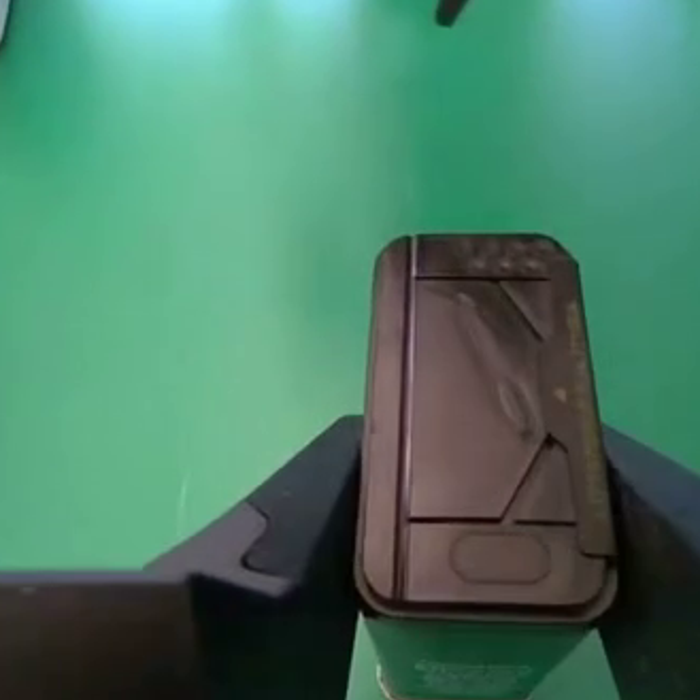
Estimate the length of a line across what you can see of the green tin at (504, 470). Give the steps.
Actual size ≈ 2.9 cm
Opposite edges: (362, 470), (605, 470)
Apparent size = 605 − 362 = 243 px
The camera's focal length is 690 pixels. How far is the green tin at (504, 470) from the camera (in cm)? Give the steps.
Distance from the camera = focal length × actual size / apparent size = 690 × 2.9 / 243 = 8.2 cm
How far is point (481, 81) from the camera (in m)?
0.271
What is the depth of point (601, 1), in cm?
29.7
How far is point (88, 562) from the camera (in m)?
0.174
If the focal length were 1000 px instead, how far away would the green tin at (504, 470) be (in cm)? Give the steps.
Distance from the camera = focal length × actual size / apparent size = 1000 × 2.9 / 243 = 11.9 cm
